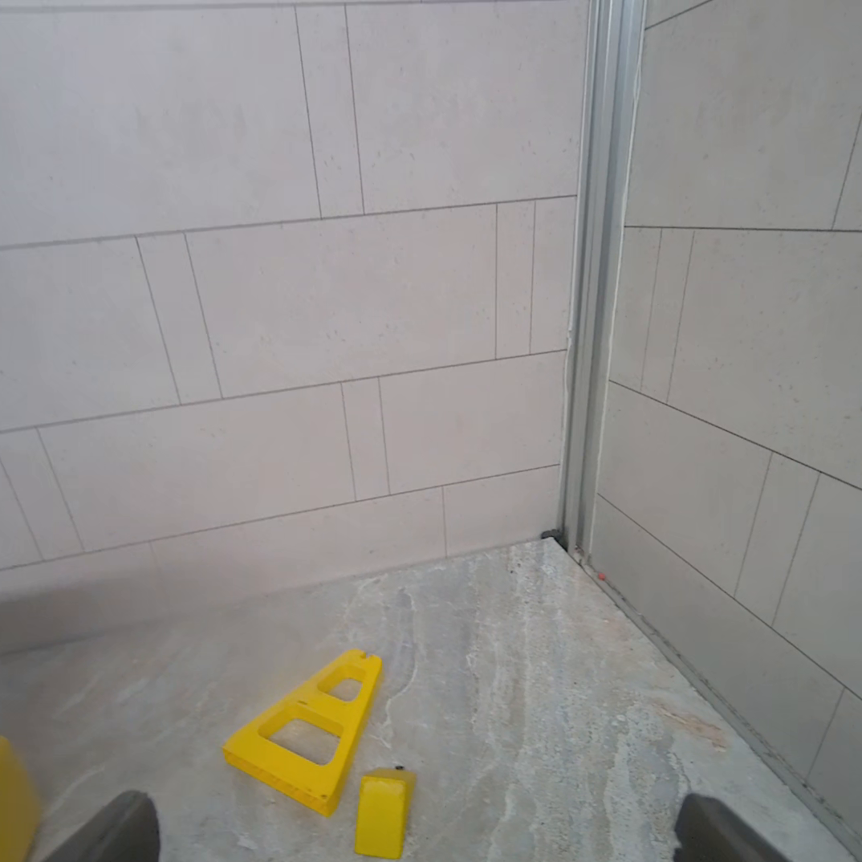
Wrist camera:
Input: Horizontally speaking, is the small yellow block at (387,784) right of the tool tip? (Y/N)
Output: N
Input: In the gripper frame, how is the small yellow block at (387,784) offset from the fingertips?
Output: 21 mm to the left; 210 mm down; 168 mm forward
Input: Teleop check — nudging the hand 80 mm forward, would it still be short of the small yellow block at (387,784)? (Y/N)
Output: Y
